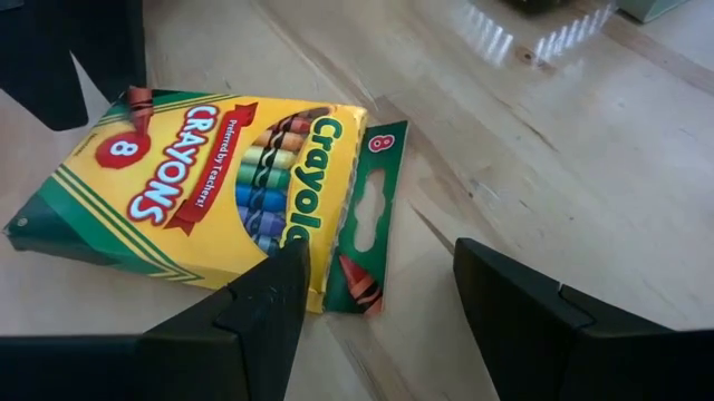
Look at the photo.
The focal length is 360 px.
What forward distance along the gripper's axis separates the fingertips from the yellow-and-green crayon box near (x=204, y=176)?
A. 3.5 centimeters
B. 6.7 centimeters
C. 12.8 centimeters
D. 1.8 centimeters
D.
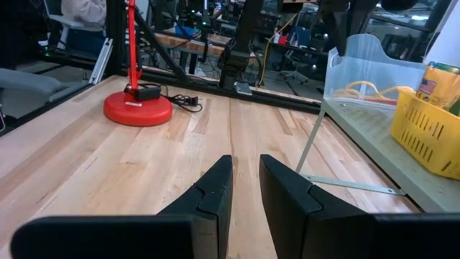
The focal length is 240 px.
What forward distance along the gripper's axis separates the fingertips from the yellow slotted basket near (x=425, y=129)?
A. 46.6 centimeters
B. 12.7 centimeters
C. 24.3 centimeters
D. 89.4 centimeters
B.
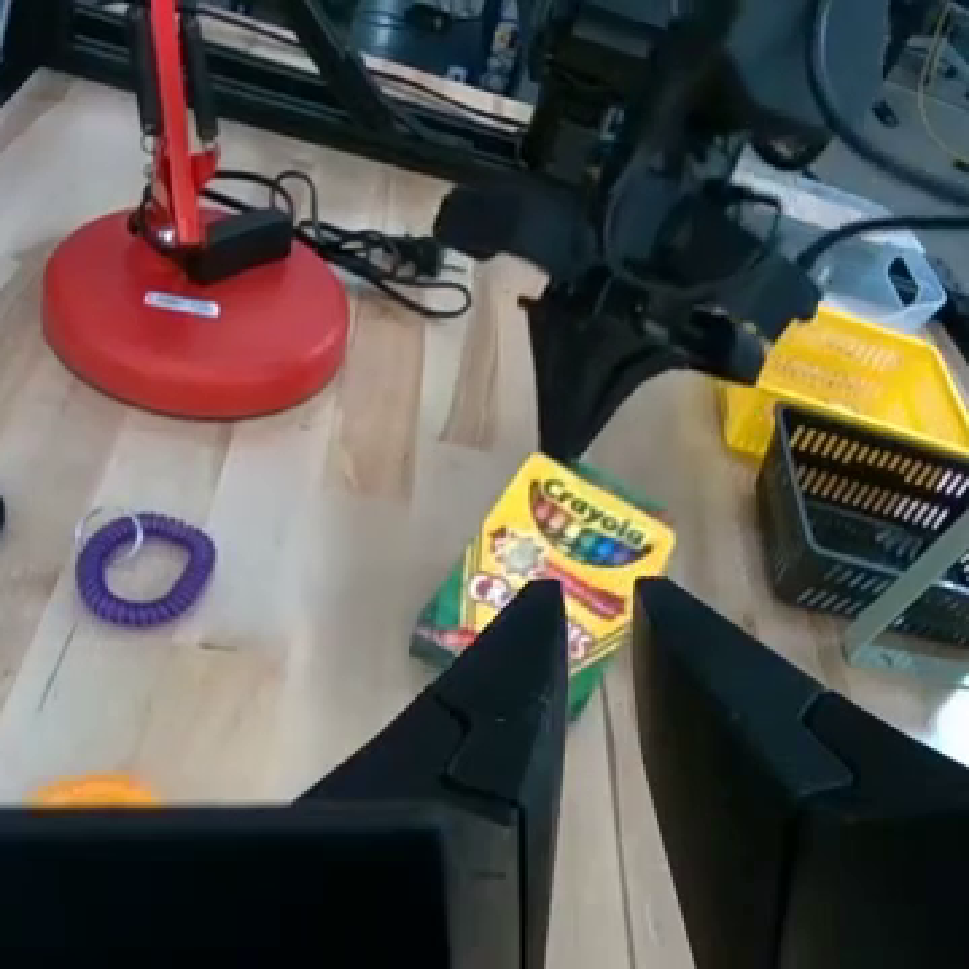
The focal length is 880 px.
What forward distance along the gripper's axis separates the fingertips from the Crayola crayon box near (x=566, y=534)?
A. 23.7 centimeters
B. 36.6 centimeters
A.
